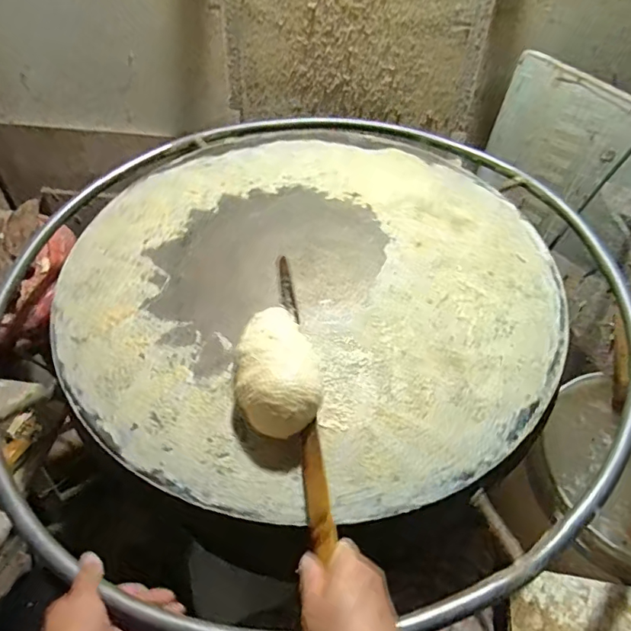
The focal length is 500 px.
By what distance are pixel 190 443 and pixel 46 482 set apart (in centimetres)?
92.3

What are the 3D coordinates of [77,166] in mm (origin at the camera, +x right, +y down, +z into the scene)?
(-565, -353, 1187)

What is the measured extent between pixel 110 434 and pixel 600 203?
0.840m

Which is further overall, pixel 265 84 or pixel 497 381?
pixel 265 84

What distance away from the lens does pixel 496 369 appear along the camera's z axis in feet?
1.862

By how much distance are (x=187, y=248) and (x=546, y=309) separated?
1.555 ft

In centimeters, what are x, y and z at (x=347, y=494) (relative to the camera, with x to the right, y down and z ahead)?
(3.1, 17.1, 47.7)

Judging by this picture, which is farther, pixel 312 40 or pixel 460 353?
pixel 312 40

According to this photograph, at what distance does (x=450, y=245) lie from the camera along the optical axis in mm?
690

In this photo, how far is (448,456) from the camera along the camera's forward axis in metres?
0.504

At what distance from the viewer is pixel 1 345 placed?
80.5cm

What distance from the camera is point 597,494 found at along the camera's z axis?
503mm

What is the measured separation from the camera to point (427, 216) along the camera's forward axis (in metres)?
0.724

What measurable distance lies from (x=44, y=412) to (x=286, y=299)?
0.428 meters

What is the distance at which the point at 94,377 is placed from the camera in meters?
0.554

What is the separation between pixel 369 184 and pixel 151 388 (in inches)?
17.48

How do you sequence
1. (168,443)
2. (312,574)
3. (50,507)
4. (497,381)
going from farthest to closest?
(50,507) → (497,381) → (168,443) → (312,574)

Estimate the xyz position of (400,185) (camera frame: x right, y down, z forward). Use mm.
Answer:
(129, -198, 763)

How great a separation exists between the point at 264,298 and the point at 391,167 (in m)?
0.328

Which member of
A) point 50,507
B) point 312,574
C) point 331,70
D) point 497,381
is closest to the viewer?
point 312,574

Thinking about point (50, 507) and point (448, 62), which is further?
point (50, 507)

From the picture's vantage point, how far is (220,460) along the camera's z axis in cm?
50.0

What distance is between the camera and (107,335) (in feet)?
1.943
